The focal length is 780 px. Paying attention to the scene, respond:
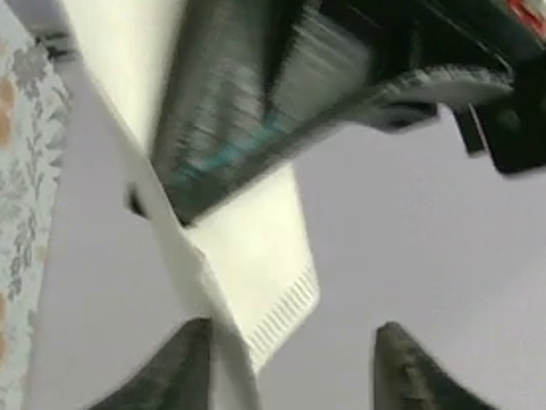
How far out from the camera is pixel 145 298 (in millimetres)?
797

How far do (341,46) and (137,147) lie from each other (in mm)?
68

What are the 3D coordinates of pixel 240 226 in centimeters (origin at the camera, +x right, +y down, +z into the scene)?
(-0.8, 0.5, 18.8)

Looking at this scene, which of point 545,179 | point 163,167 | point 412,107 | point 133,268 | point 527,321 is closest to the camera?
point 163,167

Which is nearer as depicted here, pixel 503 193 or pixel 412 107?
pixel 412 107

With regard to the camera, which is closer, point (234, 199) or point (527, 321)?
point (234, 199)

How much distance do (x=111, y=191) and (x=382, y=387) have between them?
30.02 inches

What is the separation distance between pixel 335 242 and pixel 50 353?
0.31 metres

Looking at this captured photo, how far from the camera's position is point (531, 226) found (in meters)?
0.74

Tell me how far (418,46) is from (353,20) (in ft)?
0.07

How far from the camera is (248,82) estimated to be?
18.7 cm

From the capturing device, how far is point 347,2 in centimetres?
20.9

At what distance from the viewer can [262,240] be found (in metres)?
0.19

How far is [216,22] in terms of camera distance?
178 millimetres

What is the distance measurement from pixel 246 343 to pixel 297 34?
7.7cm

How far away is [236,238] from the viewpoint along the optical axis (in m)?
0.19

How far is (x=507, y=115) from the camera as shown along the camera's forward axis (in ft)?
0.90

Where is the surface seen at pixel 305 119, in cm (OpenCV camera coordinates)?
(0.8, -2.1, 19.7)

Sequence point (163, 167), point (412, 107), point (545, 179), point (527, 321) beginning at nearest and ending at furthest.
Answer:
1. point (163, 167)
2. point (412, 107)
3. point (527, 321)
4. point (545, 179)

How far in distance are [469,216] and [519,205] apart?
49mm

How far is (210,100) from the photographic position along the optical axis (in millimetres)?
179

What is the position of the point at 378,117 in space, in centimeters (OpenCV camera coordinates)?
(3.4, -2.7, 24.7)

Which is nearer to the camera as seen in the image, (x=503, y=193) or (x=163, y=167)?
(x=163, y=167)
